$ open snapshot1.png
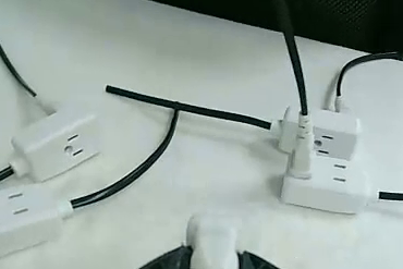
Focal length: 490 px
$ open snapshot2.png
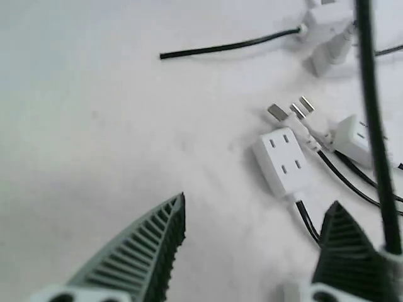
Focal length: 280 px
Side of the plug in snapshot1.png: left.
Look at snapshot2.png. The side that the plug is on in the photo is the right.
